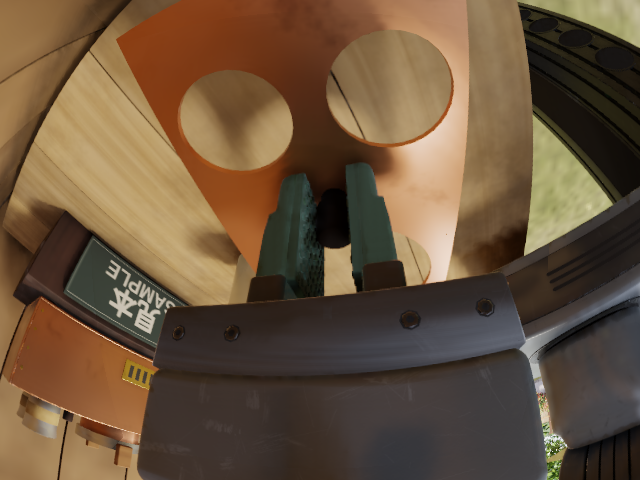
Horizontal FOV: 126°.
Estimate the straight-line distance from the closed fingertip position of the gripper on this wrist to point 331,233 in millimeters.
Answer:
22

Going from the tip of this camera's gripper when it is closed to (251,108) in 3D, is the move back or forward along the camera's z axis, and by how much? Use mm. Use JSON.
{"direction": "forward", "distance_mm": 62}

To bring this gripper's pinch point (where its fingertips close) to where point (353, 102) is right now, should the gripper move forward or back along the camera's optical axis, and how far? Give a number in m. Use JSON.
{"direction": "forward", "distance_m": 0.058}

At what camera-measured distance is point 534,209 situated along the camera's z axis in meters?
1.295

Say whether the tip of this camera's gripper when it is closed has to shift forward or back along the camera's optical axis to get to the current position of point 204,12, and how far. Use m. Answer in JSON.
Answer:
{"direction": "back", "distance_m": 0.060}

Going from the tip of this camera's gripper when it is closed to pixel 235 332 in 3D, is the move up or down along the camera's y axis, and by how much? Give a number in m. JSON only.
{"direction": "down", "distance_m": 0.040}

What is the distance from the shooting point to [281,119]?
0.656ft

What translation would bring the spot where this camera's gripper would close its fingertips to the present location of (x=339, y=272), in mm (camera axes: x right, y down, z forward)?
(17, 56, 216)

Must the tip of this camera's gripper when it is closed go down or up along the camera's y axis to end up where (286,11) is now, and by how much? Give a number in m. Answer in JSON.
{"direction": "up", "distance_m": 0.055}

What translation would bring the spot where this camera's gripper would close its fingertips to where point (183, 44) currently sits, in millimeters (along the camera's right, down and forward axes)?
(-54, -51, -52)

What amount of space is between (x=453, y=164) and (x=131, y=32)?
14.1 centimetres

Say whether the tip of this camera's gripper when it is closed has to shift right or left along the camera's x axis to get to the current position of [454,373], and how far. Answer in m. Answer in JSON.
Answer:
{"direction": "right", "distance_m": 0.020}

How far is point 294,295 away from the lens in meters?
0.090

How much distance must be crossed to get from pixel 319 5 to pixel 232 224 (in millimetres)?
111

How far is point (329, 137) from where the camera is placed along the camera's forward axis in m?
0.109

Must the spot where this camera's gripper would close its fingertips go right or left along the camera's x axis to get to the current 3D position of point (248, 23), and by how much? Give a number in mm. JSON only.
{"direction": "left", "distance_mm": 30}

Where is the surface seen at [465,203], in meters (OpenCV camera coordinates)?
(0.141, -0.035, 0.256)

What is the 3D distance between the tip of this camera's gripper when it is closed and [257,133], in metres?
0.115

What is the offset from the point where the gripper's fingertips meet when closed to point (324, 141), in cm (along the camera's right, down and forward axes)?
(-0.5, -2.2, -2.0)

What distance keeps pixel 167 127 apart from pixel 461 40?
11.7 centimetres
